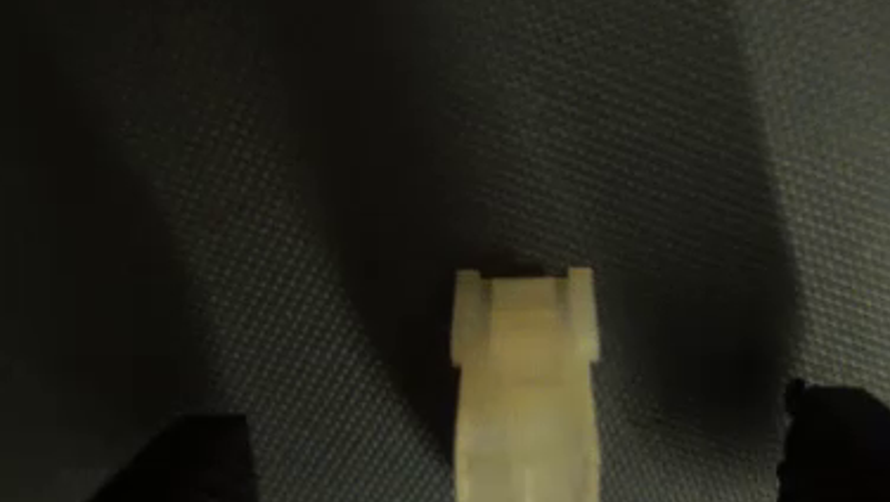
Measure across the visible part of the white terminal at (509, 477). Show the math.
True size ≈ 1.2 cm
Edges: (455, 477), (600, 477)
Size in the image = 600 − 455 = 145 px
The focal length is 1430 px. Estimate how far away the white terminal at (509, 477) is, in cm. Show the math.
Depth = focal length × true size ÷ size in the image = 1430 × 1.2 ÷ 145 = 11.8 cm
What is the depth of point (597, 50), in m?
0.123
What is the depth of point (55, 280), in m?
0.131
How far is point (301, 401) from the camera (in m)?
0.136
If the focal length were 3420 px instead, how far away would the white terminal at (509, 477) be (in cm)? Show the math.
Depth = focal length × true size ÷ size in the image = 3420 × 1.2 ÷ 145 = 28.3 cm
